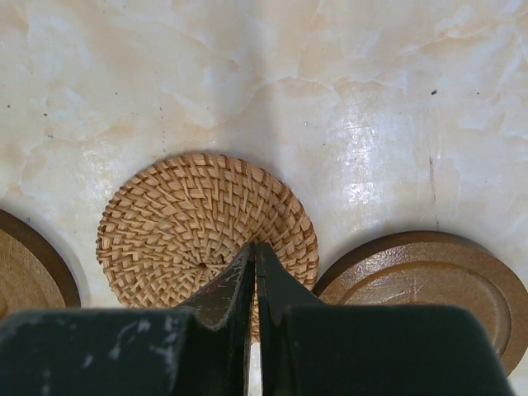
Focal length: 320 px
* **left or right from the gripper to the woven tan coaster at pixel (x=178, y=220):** left
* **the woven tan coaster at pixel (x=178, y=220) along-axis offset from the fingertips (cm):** 0.8
